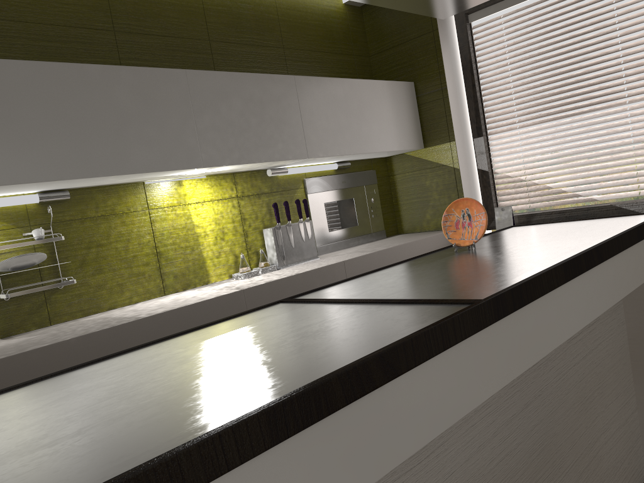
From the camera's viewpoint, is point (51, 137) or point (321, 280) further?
point (321, 280)

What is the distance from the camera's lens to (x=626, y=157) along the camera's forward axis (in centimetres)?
299

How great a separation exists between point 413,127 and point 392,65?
49cm

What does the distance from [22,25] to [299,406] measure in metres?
2.22

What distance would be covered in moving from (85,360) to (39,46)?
1337 millimetres

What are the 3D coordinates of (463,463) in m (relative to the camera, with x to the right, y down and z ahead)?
(0.36, 0.57, 1.43)

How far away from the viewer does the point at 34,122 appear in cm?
197

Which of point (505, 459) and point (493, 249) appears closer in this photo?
point (505, 459)

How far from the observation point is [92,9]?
249 centimetres

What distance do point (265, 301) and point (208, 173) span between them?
2.46 ft

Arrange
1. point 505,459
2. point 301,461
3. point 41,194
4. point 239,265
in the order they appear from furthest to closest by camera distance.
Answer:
1. point 239,265
2. point 41,194
3. point 505,459
4. point 301,461

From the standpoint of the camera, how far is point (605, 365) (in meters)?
2.16

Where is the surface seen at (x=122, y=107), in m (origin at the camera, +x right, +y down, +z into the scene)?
(-0.79, -0.53, 2.20)

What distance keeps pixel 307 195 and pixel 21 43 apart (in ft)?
5.37

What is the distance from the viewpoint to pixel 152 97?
2299 mm

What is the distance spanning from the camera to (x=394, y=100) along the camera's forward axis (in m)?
3.45

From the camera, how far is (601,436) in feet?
6.81

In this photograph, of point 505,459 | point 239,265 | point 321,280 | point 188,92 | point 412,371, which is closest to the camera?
point 412,371

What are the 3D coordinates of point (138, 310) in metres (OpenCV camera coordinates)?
(-0.76, 0.28, 2.30)

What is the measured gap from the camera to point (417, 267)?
1836 millimetres

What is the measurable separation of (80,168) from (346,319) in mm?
1344

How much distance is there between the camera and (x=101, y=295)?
2.43m

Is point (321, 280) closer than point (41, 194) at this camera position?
No
